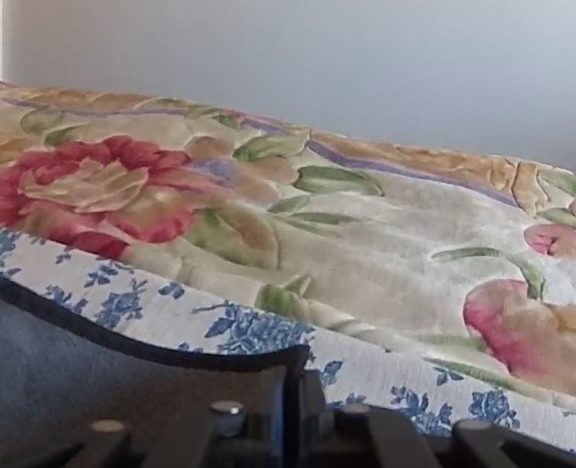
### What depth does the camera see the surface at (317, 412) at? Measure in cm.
10.0 centimeters

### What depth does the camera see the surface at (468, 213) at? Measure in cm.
53.1 centimeters

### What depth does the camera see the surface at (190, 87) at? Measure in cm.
150.7 centimeters

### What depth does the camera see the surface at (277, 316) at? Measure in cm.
31.2 centimeters

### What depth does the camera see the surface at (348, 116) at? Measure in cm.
140.0 centimeters

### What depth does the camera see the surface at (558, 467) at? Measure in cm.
6.9 centimeters

